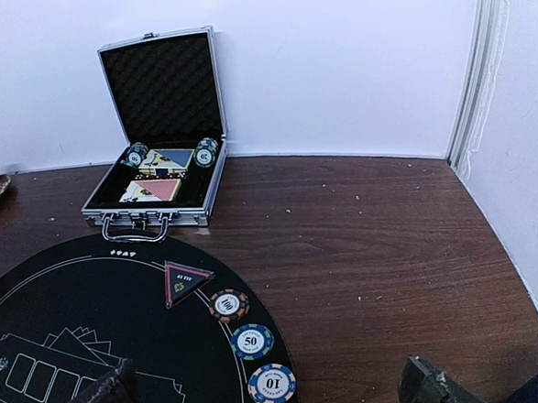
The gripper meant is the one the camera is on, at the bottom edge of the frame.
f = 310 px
The triangular marker at 182,278, left of the hand or right of it?
=> left
What is the remaining forward travel for the fingers to reach the triangular marker at 182,278, in inches?
=> 9.2
